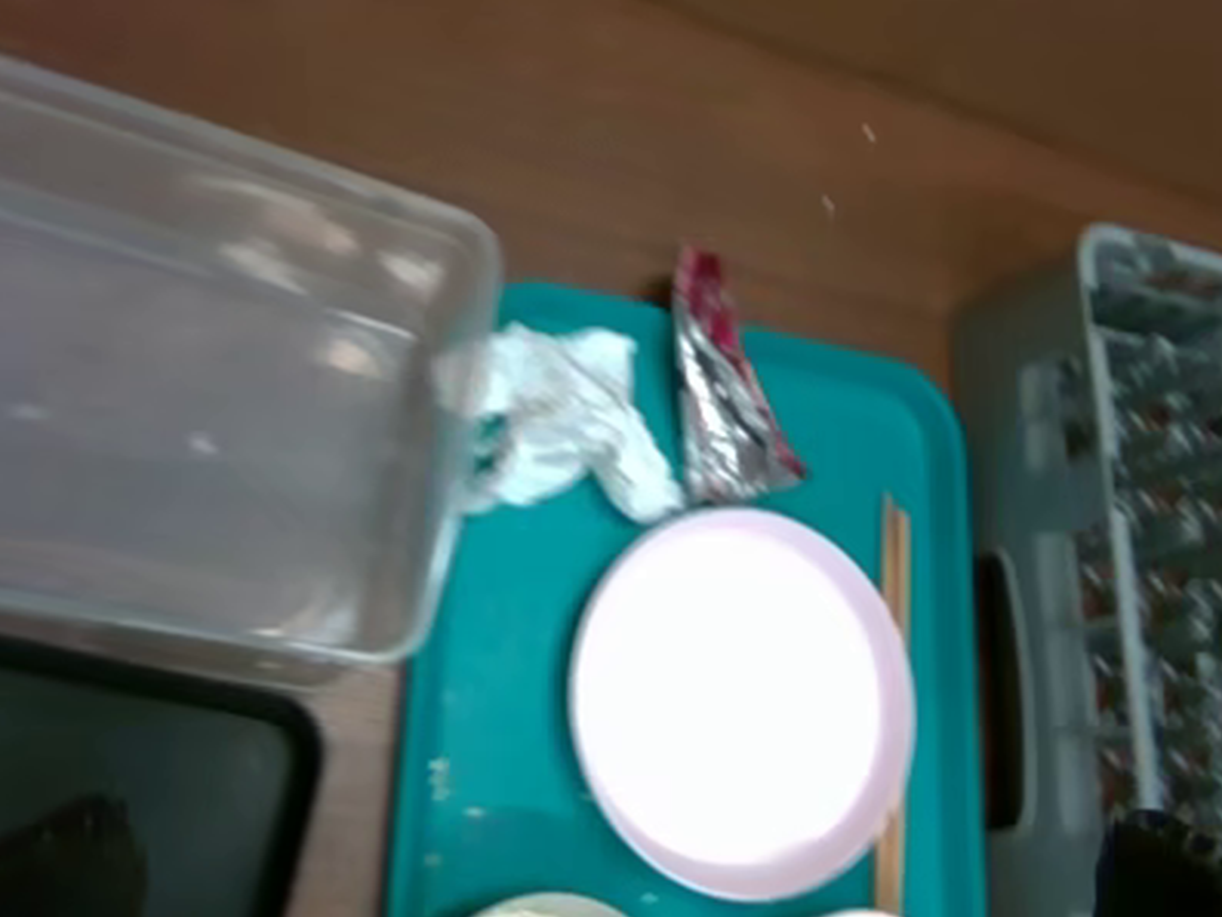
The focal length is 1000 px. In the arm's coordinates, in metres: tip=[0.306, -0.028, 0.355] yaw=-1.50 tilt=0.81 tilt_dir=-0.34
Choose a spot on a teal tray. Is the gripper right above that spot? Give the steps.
Teal tray: at (503, 832)
Going straight down, the gripper lands at: (285, 786)
Error right in the image ~ 0.096 m
Error up in the image ~ -0.019 m
Image right, in the arm's axes = (cos(yaw), sin(yaw)) = (cos(-1.50), sin(-1.50)) = (0.071, -0.997)
Image up, in the arm's axes = (-sin(yaw), cos(yaw)) = (0.997, 0.071)
Move = error right * image right + error up * image up = 0.096 * (0.071, -0.997) + (-0.019) * (0.997, 0.071) = (-0.012, -0.097) m
New position = tip + move = (0.306, -0.028) + (-0.012, -0.097) = (0.294, -0.125) m
Distance to move = sqrt((-0.012)**2 + (-0.097)**2) = 0.098 m
Lined up (within 0.02 m)? 0.098 >= 0.02, so no
